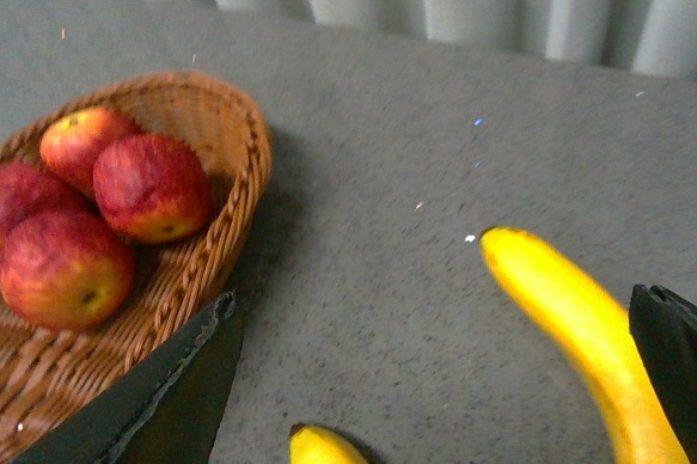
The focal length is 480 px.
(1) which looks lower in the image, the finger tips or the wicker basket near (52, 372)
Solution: In the image, the wicker basket near (52, 372) appears lower than the finger tips.
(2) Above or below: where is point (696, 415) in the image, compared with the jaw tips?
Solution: Point (696, 415) appears below the jaw tips in the image.
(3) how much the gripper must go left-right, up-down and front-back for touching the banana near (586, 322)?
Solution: My fingers reach the banana near (586, 322) once I move 3.7 inches right, 4.2 inches down and 3.9 inches forward.
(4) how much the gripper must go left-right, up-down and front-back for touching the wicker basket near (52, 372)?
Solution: My fingers reach the wicker basket once I move 8.5 inches left, 6.9 inches down and 4.8 inches forward.
